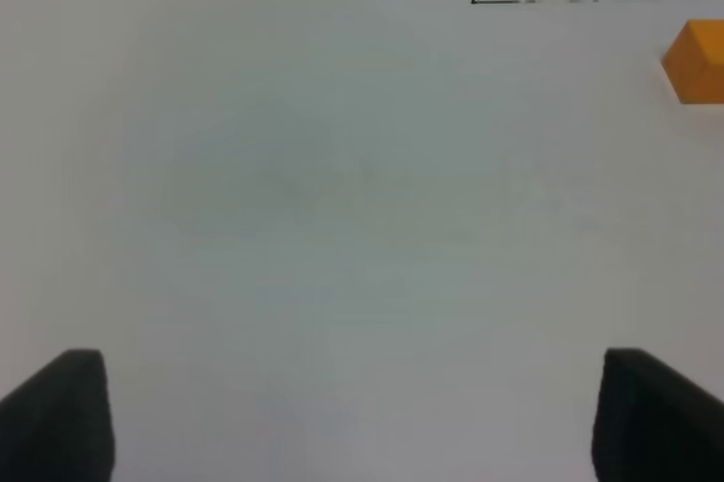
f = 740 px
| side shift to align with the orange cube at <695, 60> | right: 22.6 cm |
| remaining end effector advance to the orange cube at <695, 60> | 37.2 cm |
